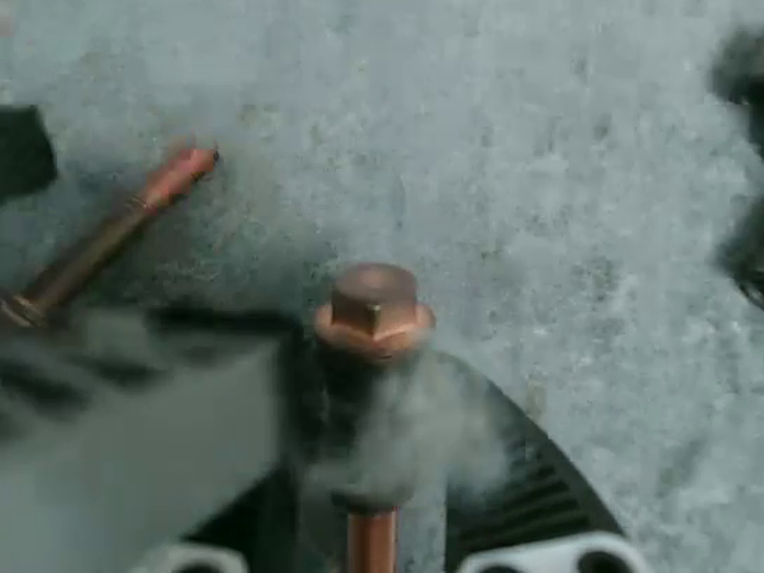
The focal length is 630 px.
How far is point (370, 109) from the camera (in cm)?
19.6
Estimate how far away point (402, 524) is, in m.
0.134
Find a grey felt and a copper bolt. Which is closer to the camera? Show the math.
Grey felt: pixel (457, 92), depth: about 20.0 cm
Copper bolt: pixel (71, 272), depth: about 16.0 cm
Depths: 16.0 < 20.0
Closer to the camera: copper bolt
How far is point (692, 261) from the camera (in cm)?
16.9
